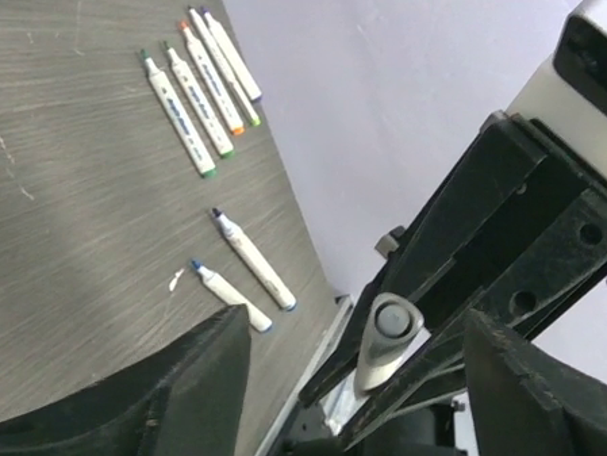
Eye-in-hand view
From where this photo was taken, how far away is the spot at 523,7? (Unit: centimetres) The depth is 60.1 centimetres.
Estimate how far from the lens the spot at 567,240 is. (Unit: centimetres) It's roughly 19.1 centimetres from the lens.
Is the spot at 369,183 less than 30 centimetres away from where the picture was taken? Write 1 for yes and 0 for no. 0
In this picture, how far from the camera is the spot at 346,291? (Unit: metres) Looks like 0.743 metres.
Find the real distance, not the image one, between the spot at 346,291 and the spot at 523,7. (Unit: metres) About 0.386 metres, straight-line.
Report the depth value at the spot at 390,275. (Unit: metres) It's about 0.215 metres away.
